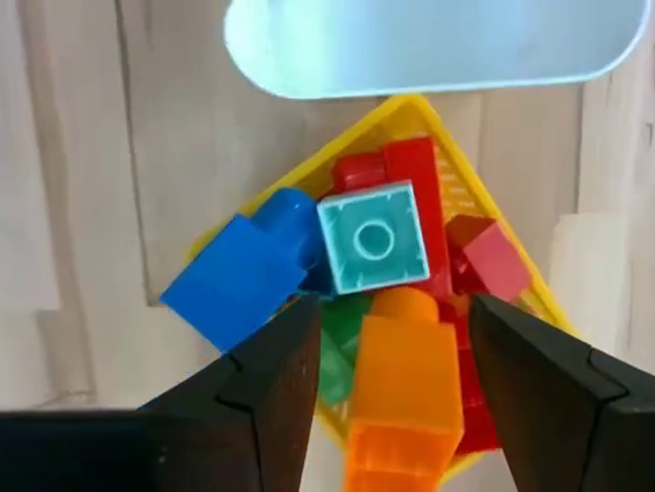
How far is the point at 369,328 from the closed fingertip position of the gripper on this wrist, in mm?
34

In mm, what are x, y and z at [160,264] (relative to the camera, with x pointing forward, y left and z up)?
(238, 86, -10)

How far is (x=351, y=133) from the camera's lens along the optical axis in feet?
0.552

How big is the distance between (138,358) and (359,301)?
14.3cm

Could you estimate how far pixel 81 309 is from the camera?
24.3cm

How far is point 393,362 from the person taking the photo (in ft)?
0.425

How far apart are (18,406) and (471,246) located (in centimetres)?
25.6

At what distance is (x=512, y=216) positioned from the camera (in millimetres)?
232

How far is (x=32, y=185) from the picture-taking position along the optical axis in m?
0.229

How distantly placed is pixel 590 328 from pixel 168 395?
253 millimetres

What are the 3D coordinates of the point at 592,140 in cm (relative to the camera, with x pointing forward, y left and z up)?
(22.3, -14.0, 5.6)

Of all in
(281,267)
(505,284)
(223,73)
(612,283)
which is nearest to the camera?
(281,267)

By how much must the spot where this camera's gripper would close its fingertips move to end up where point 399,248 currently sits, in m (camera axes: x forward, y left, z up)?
(0.044, -0.006, 0.017)

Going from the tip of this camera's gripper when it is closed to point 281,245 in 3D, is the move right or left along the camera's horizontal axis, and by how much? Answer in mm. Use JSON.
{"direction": "left", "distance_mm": 34}

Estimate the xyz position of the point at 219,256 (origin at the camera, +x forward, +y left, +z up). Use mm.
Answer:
(147, 35, -3)

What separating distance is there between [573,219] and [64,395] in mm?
295

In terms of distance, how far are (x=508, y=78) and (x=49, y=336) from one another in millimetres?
271

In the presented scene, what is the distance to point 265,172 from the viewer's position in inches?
8.96

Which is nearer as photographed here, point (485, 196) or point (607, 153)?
point (485, 196)

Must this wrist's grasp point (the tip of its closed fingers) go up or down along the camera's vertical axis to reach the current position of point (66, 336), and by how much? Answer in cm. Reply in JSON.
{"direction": "down", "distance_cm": 3.0}

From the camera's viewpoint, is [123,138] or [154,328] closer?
[123,138]

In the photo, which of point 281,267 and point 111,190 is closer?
point 281,267

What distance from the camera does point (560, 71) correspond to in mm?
162

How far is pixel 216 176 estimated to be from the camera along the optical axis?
0.749 feet

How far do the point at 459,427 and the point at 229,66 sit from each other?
0.187m

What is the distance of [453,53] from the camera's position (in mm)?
210

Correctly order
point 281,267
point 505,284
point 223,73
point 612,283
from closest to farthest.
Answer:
point 281,267 → point 505,284 → point 223,73 → point 612,283
